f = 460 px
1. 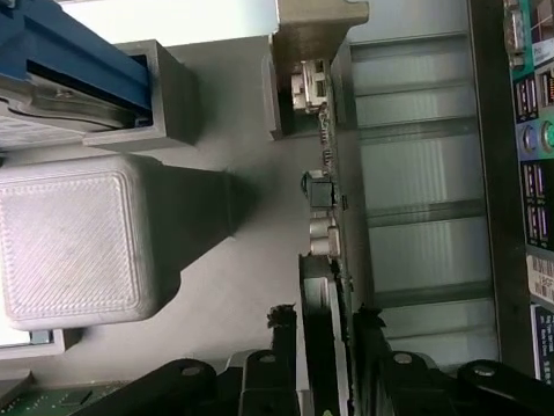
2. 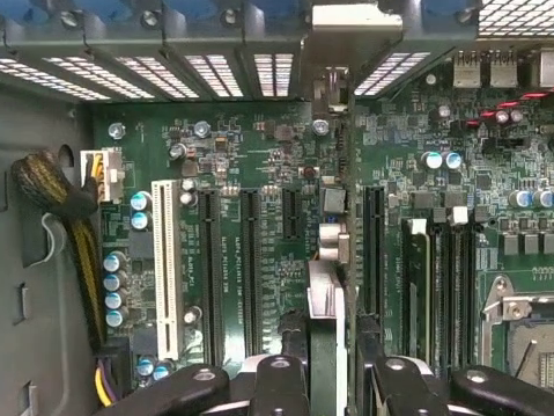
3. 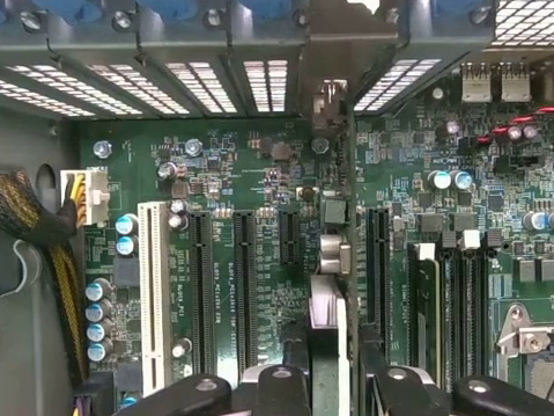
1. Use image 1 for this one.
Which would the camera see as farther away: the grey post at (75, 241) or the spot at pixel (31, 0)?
the spot at pixel (31, 0)
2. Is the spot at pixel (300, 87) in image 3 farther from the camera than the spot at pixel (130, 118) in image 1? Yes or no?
no
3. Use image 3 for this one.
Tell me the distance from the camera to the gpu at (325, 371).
5.2 inches
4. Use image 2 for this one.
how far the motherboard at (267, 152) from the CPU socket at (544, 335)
6.8 inches
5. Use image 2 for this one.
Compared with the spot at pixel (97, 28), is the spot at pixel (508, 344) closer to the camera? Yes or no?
no
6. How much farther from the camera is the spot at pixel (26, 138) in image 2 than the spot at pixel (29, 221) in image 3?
1.2 inches
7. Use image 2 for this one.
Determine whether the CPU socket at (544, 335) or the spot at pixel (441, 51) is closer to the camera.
the spot at pixel (441, 51)
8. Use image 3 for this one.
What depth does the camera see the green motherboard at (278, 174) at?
8.3 inches
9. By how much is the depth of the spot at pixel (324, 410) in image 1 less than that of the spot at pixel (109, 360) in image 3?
3.2 inches
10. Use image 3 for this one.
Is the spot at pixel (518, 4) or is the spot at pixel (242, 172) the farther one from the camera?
the spot at pixel (242, 172)
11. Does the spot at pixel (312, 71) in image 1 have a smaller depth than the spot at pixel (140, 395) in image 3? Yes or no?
yes
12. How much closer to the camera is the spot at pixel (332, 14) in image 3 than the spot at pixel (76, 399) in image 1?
4.4 inches
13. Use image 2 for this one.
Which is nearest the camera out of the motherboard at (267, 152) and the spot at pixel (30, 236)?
the spot at pixel (30, 236)
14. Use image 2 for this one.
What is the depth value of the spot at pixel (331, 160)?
8.9 inches
